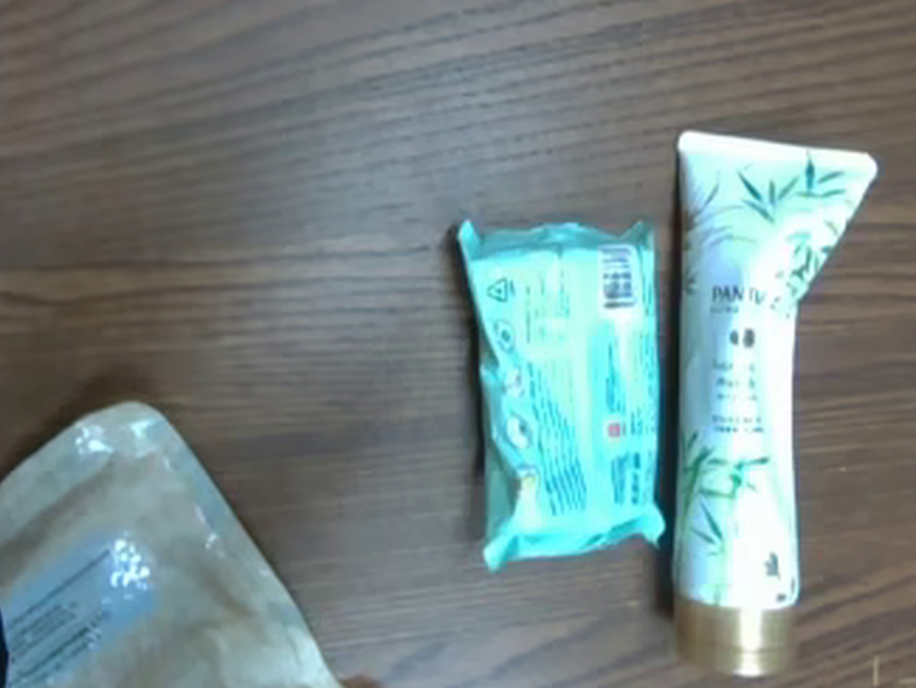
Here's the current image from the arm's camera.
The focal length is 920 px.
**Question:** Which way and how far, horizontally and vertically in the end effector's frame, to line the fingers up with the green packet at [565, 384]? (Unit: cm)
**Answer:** 3.7 cm to the right, then 10.9 cm down

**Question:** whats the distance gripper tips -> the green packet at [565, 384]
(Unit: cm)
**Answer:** 25.7 cm

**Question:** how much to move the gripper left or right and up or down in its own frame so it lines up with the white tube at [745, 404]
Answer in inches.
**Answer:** 4.1 in to the right, then 4.5 in down

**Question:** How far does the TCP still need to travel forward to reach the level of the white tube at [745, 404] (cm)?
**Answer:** 22.4 cm

